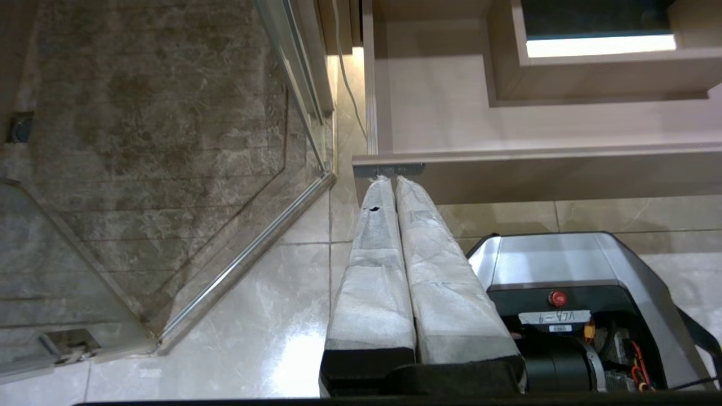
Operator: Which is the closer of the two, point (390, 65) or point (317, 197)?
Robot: Point (390, 65)
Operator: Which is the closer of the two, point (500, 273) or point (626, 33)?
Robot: Point (500, 273)
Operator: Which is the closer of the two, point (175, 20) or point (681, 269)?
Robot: Point (681, 269)
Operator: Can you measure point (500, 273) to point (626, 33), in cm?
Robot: 60.6 centimetres
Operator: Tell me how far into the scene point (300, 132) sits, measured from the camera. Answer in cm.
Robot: 94.2 centimetres
